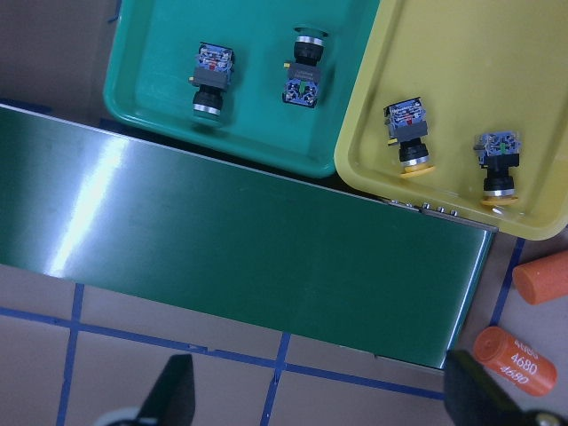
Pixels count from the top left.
- Robot, how far forward along the gripper's pointing direction is the orange cylinder at (498, 350) from your fingertips? Roughly is fine.
- ~29 centimeters
- So is the orange cylinder at (498, 350) left of the fingers, or right of them?
- Right
